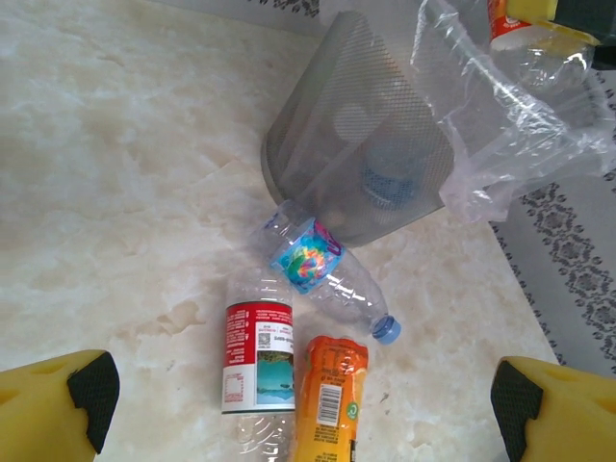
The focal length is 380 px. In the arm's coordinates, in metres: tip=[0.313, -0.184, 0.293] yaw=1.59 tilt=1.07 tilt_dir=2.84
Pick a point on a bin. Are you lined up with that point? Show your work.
Bin: pixel (356, 144)
Going straight down, the gripper lands at: (127, 425)
Error right in the picture ~ 0.124 m
Error up in the picture ~ 0.233 m
Picture right, in the arm's axes = (cos(yaw), sin(yaw)) = (cos(1.59), sin(1.59)) = (-0.019, 1.000)
Picture up, in the arm's axes = (-sin(yaw), cos(yaw)) = (-1.000, -0.019)
Move = error right * picture right + error up * picture up = 0.124 * (-0.019, 1.000) + 0.233 * (-1.000, -0.019) = (-0.235, 0.120) m
Target = tip + move = (0.313, -0.184) + (-0.235, 0.120) = (0.078, -0.064) m
Distance to move = sqrt((-0.235)**2 + 0.120**2) = 0.264 m
Lined up (within 0.02 m)? 0.264 >= 0.02, so no
